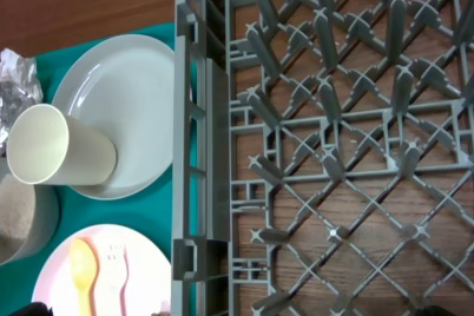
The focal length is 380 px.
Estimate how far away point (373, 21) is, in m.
0.34
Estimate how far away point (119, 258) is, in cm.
40.0
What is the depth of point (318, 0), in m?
0.35
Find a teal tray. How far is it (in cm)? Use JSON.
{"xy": [139, 211], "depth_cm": 40.5}
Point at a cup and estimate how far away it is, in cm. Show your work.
Location: (61, 152)
Edges: (61, 112), (61, 184)
Span in the image = 184 - 112 = 72 px
True span ~ 6.6 cm
Depth = focal length * true span / span in the image = 380 * 6.6 / 72 = 34.8 cm
